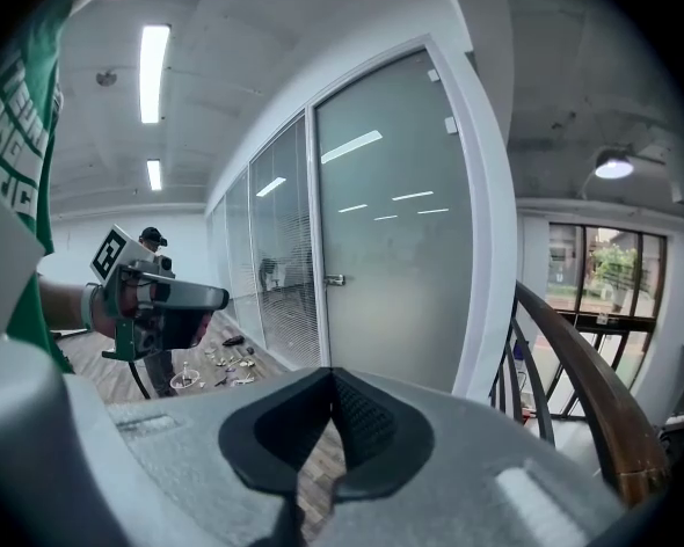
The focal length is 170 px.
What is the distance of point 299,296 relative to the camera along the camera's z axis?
1.39 m

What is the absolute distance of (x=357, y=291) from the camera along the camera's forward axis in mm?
1049

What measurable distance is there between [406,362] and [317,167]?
4.452 ft

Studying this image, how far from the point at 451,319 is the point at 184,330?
896mm

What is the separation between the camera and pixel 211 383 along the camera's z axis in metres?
1.32

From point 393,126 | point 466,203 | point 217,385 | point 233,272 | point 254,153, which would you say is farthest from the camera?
point 233,272

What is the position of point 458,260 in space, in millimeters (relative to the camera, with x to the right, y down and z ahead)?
(497, -60, 677)

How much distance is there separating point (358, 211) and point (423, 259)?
0.45 m

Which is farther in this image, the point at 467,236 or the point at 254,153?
the point at 254,153

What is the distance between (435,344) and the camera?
77.3 cm

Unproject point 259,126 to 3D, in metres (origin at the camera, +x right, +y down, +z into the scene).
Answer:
(-0.912, -1.667, 1.545)

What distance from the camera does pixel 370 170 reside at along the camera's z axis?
0.89 metres

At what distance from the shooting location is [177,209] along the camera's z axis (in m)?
3.23

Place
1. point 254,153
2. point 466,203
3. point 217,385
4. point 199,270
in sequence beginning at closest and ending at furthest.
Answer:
point 466,203 < point 217,385 < point 254,153 < point 199,270

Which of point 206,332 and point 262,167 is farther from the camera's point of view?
point 206,332

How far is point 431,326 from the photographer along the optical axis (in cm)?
78.0

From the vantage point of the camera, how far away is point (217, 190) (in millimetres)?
2763

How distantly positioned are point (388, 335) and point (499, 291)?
593mm

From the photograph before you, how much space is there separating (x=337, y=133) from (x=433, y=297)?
1.13 metres

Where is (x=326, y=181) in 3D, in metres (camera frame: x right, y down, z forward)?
(-0.101, -0.616, 1.099)

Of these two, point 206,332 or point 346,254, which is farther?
point 206,332

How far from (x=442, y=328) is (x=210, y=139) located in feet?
14.47

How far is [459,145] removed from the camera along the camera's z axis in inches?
23.15
